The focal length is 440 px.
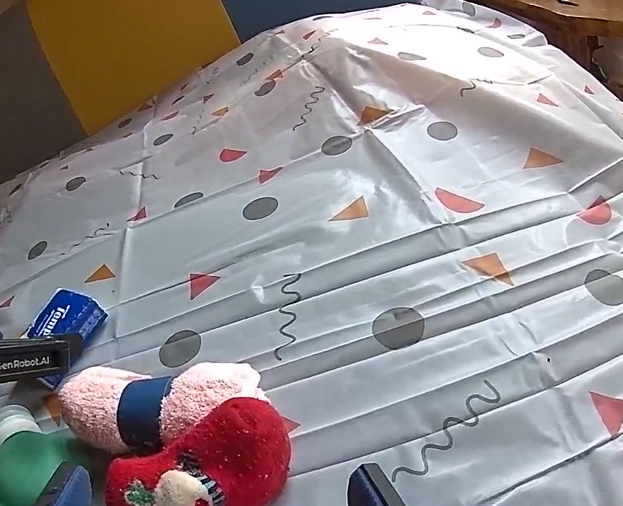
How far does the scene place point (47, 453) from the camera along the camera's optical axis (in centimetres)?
19.7

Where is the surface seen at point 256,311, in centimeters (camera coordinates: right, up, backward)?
(-3.5, -3.8, -27.9)

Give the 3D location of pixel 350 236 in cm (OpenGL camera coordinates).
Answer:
(2.7, 1.2, -30.9)

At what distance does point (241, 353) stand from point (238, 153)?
26.5 cm

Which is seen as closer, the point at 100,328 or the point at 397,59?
the point at 100,328

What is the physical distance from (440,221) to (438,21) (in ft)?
1.277

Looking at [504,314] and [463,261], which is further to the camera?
[463,261]

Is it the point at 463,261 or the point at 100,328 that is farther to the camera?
the point at 100,328

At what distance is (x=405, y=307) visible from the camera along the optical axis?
0.832ft

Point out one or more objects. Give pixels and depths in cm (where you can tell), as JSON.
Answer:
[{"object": "red plush sock", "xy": [200, 485], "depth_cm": 15.8}, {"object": "bottle", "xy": [23, 470], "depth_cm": 18.3}, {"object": "blue band", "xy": [151, 403]}, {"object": "wooden shelf", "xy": [578, 13]}, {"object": "tablecloth", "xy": [434, 283], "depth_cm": 26.1}, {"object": "pack", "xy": [67, 316], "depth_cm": 28.5}]

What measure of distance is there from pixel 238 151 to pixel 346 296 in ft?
0.835

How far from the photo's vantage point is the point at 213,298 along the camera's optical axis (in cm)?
29.9

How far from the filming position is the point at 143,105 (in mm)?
798

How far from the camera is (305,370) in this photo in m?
0.237

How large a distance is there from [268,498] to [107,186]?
1.501 ft

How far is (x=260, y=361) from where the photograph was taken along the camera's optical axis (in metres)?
0.248

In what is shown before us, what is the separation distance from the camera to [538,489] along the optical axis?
0.159m

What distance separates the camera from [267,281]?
29.7 cm
